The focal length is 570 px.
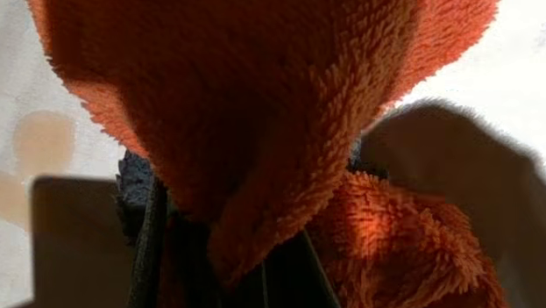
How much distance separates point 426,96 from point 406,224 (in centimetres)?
3.9

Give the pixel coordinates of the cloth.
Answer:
[252, 43]

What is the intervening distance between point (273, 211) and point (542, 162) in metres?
0.090

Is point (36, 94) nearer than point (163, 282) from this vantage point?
No

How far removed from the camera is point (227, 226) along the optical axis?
92 mm

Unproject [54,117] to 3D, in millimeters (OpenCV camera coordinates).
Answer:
(-60, -11, 152)

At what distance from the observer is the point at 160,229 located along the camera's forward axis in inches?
3.80

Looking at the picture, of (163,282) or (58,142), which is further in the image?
(58,142)

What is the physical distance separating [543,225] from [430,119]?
1.54 inches

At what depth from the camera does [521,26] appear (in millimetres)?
147

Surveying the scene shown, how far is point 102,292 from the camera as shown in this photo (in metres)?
0.162

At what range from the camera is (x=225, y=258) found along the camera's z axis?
0.090 meters

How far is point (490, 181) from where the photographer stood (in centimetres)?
15.4

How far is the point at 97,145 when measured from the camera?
154 millimetres

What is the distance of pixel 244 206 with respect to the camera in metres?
0.092

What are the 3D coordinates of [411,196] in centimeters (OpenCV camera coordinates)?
(3.0, 1.0, 13.6)
